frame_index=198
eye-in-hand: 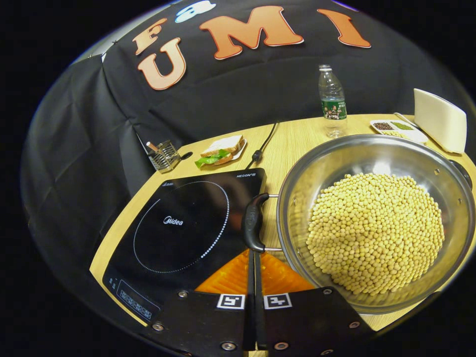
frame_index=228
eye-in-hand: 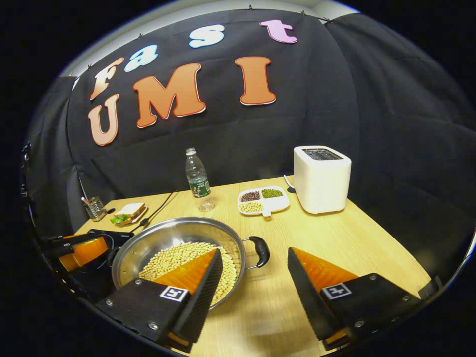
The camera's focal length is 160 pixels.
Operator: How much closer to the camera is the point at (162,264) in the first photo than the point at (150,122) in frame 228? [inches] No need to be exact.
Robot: 19 inches
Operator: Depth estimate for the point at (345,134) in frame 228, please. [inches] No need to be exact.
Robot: 25 inches
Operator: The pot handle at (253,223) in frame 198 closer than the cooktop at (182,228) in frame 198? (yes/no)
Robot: yes
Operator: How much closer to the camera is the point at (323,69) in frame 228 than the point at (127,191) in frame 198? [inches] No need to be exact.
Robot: 9 inches
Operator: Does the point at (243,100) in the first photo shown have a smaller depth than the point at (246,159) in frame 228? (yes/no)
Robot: yes
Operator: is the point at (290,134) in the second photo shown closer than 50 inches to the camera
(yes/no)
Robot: yes
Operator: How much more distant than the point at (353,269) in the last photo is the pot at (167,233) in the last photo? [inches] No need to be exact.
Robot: 6 inches
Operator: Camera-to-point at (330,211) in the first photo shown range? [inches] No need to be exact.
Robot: 7 inches
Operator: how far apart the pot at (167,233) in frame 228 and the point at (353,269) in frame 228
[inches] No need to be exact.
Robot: 16 inches
